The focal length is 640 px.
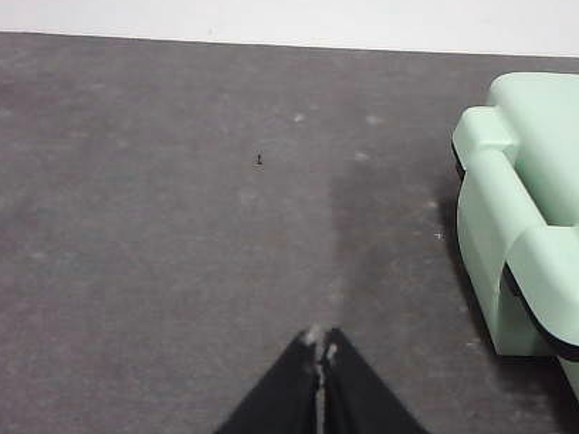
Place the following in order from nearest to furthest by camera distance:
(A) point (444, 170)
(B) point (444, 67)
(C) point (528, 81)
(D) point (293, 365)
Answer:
(D) point (293, 365) → (C) point (528, 81) → (A) point (444, 170) → (B) point (444, 67)

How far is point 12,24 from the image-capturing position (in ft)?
2.286

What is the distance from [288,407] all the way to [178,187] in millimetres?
352

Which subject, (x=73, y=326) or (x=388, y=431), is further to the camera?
(x=73, y=326)

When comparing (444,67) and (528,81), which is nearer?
(528,81)

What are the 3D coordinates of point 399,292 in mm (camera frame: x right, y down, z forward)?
(59, 41, 343)

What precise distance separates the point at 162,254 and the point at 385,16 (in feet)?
1.424

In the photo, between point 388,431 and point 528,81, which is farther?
point 528,81

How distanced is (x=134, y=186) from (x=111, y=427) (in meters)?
0.196

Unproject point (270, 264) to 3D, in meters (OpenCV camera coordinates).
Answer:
(-0.011, 0.027, 0.362)

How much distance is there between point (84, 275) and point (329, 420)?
268 millimetres

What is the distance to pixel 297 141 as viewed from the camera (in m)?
0.497

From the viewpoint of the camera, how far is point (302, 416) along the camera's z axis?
9.4 cm

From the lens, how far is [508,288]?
0.260 m

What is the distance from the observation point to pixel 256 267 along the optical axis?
1.177ft

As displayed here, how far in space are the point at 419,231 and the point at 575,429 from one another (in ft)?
0.502

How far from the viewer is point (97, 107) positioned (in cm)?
53.9

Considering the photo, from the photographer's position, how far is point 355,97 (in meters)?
0.578

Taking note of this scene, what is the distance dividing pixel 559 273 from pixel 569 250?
1.5 cm

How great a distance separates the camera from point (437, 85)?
60.9 centimetres

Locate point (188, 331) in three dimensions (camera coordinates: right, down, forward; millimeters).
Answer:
(-49, 55, 315)

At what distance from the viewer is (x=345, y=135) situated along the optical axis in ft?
1.672

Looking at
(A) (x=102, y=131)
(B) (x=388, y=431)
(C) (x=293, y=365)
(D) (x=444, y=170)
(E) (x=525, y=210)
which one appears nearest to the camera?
(B) (x=388, y=431)
